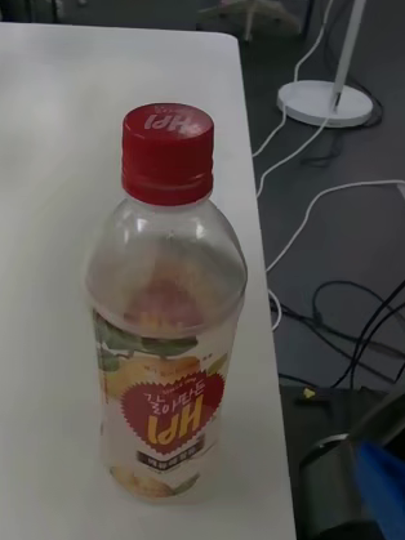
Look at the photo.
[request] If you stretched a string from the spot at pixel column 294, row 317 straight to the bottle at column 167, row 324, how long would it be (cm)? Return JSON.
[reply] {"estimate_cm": 132.5}
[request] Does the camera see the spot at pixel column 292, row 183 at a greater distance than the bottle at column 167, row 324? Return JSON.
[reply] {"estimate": true}
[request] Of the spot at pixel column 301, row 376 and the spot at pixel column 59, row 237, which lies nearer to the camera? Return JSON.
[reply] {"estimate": "spot at pixel column 59, row 237"}
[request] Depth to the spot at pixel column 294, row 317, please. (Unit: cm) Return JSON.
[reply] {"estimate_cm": 147.6}
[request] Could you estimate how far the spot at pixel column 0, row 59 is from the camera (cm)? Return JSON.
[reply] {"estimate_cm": 80.1}
